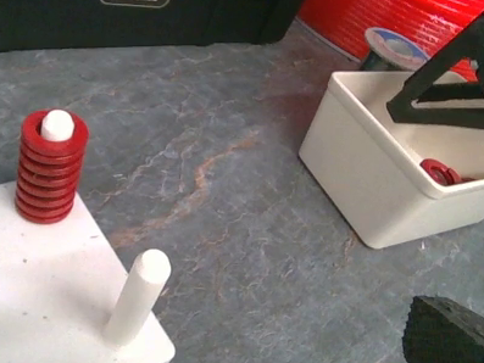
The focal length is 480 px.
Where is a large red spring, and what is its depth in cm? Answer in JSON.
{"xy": [50, 155], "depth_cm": 21.5}
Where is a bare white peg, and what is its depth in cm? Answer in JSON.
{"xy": [151, 271], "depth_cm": 17.5}
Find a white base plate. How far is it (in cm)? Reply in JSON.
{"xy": [29, 290], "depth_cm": 22.1}
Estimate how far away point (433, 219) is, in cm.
31.9
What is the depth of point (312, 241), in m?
0.316
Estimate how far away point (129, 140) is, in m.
0.337
